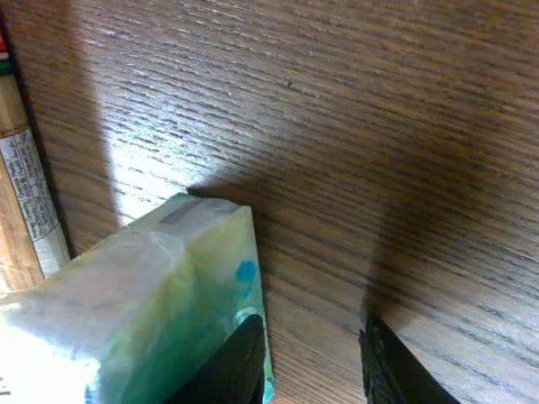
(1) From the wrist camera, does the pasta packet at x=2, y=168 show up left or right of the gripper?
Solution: left
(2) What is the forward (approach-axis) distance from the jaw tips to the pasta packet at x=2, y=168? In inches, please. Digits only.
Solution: 1.0
